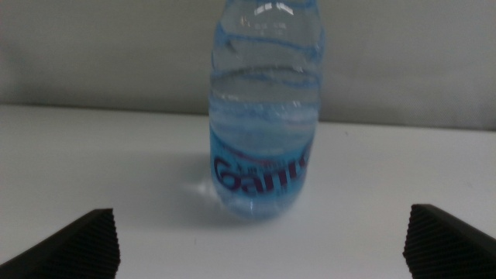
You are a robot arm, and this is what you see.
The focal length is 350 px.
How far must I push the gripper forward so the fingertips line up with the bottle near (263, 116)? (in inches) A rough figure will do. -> 3
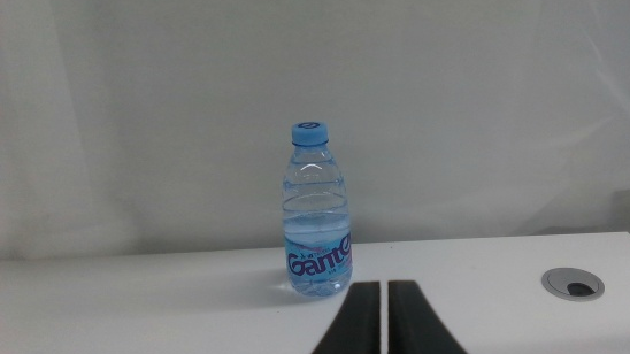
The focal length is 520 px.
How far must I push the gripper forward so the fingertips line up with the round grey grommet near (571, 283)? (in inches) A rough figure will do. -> 14
